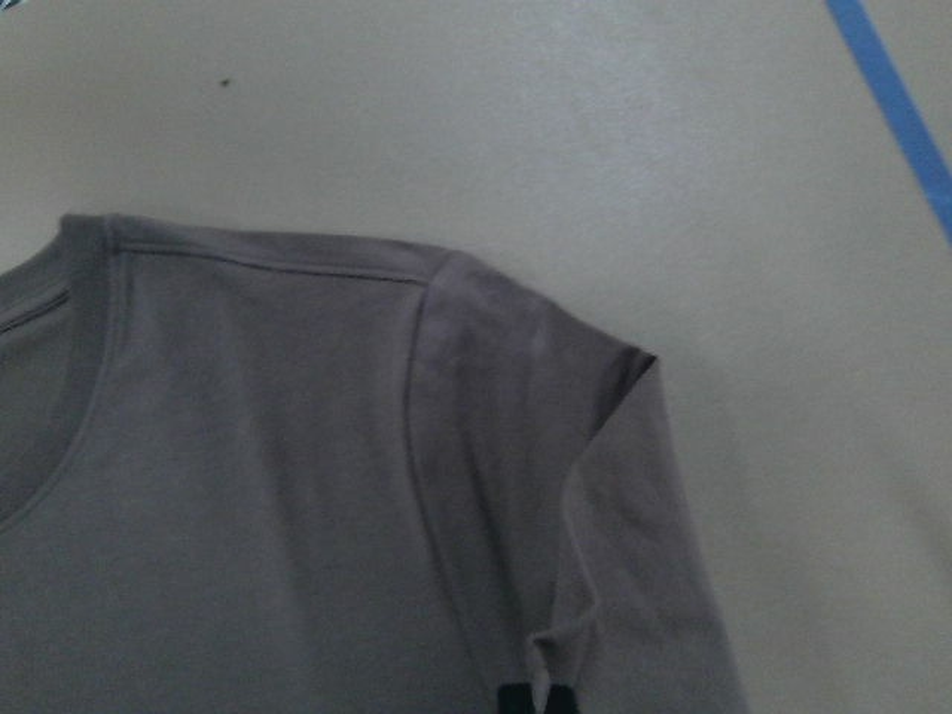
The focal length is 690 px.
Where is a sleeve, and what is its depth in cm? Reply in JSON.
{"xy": [563, 539], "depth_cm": 20.8}
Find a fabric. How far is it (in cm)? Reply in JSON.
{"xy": [322, 472], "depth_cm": 23.6}
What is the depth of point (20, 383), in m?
0.266
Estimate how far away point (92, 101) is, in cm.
28.3
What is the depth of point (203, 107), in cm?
27.4
